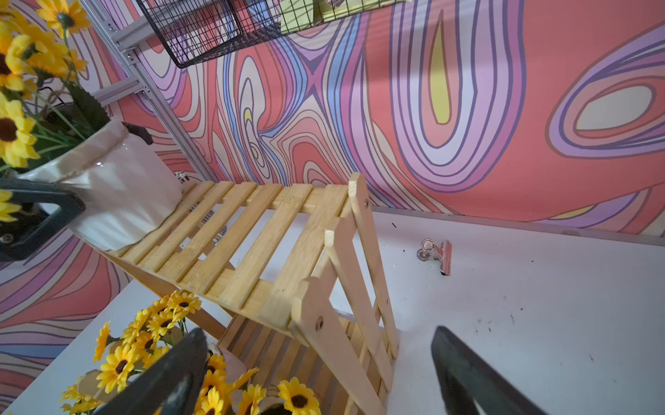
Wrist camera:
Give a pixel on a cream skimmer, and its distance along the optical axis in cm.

can't see any cream skimmer

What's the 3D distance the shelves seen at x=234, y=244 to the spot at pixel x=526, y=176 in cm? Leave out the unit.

47.8

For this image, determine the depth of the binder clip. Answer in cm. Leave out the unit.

41.5

